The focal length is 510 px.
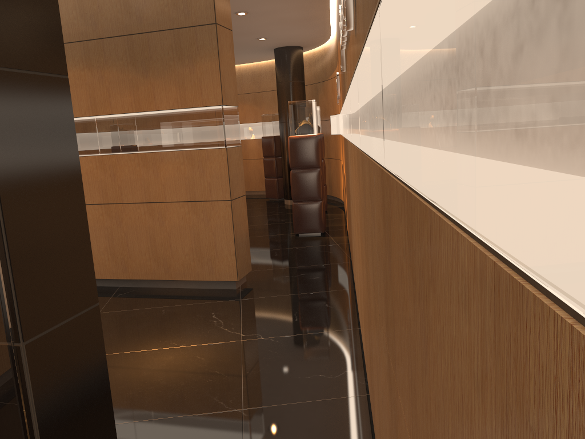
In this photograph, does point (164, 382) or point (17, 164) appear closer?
point (17, 164)

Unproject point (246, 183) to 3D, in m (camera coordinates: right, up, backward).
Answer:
(-1.21, 0.94, -13.35)

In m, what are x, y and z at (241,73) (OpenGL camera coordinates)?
(-1.28, 3.70, -12.84)

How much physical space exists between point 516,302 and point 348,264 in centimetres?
559

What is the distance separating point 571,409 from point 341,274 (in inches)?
208

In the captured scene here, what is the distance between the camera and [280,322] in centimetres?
424

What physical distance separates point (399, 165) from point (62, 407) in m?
1.53

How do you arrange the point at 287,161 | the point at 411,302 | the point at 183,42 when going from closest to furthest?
the point at 411,302, the point at 183,42, the point at 287,161

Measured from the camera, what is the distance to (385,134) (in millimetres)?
1262

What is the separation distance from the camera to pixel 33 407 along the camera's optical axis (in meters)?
1.70

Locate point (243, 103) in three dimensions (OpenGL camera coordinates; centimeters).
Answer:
(-125, 296, -1297)

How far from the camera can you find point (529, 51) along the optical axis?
12.6 inches

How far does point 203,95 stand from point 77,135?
150 centimetres

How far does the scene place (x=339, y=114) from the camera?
9980mm

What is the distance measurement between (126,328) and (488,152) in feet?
14.2

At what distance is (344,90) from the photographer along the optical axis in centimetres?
498

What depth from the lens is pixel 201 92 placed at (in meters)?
4.88

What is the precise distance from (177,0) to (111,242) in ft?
8.39

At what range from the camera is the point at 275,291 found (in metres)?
5.08

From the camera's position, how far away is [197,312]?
459 cm

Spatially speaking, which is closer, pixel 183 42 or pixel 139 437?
pixel 139 437

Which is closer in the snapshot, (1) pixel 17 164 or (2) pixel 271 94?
(1) pixel 17 164

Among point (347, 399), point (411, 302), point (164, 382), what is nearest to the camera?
point (411, 302)
